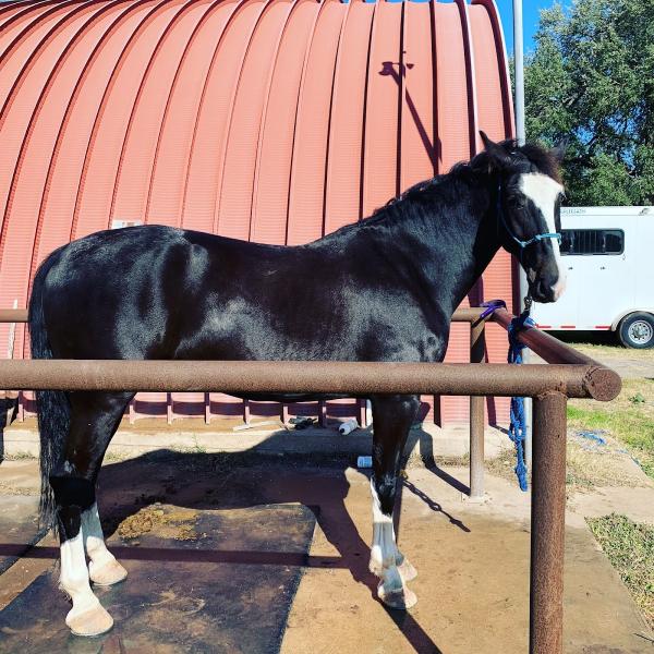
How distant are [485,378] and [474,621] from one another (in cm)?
177

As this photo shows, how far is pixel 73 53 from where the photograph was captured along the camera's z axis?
7.51 meters

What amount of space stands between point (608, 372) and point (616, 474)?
12.3ft

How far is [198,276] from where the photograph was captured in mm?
3090

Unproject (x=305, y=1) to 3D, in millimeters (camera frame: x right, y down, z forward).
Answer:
(-305, -4672, 8484)

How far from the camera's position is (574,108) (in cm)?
2048

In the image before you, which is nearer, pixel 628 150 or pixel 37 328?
pixel 37 328

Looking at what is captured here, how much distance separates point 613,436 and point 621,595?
3250 millimetres

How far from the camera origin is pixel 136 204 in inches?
244

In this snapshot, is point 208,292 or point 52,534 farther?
point 52,534

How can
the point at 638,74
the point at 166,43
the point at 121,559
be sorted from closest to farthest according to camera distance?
the point at 121,559 < the point at 166,43 < the point at 638,74

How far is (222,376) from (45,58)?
751cm

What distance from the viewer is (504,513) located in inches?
162

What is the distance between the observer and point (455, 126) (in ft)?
19.8

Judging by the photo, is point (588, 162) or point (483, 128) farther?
point (588, 162)

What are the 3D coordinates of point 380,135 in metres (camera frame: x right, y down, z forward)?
(0.57, -2.01, 6.22)

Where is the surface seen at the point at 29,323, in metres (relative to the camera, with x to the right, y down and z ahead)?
(-1.55, -0.02, 3.09)

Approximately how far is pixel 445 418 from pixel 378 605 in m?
2.69

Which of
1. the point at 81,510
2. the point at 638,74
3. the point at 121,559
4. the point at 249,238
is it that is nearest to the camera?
the point at 81,510

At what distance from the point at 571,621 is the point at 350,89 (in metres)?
5.60

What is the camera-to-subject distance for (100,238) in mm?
3105

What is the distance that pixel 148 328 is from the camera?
2.96 meters

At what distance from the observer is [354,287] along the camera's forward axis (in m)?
3.23
